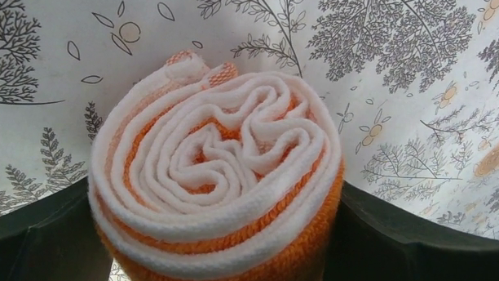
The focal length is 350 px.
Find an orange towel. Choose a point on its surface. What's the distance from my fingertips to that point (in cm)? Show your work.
Where the fingertips would meet: at (213, 166), depth ≈ 14.9 cm
Orange towel: at (216, 171), depth ≈ 9.7 cm
Ahead = object depth − fingertip depth = 9.7 − 14.9 = -5.2 cm
Right of the fingertips ≈ 0.2 cm
Down from the fingertips ≈ -0.5 cm
Straight-line distance = √(ahead² + right² + down²) = √((-5.2)² + 0.2² + (-0.5)²) = 5.2 cm
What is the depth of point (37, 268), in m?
0.075
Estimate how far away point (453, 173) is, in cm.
30.5
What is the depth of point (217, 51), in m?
0.138
